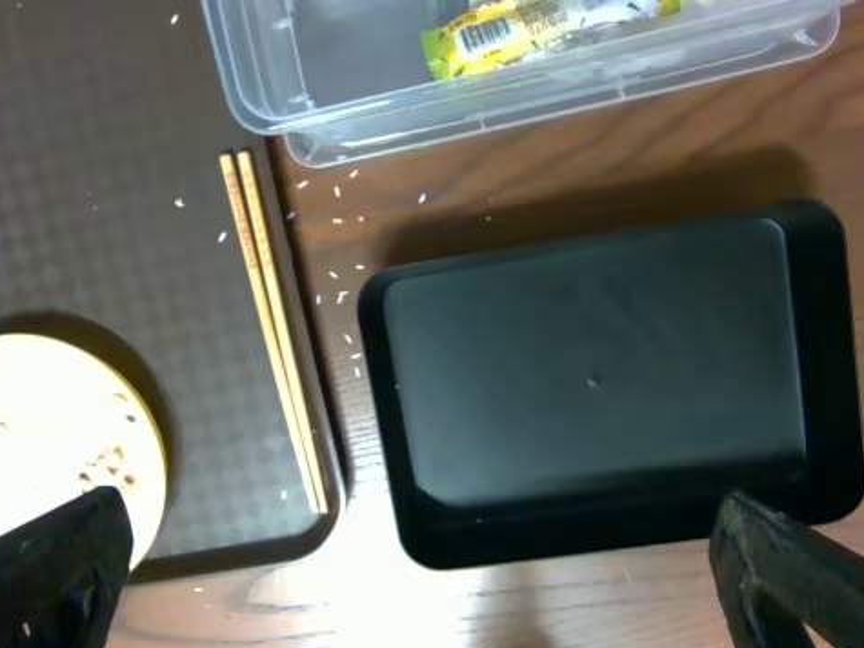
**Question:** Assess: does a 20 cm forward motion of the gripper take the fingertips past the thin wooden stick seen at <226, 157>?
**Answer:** No.

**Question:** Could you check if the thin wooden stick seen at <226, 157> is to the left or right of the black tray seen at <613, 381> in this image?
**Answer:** Left.

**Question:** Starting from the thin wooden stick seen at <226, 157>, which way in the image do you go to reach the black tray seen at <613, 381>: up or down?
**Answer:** Down.

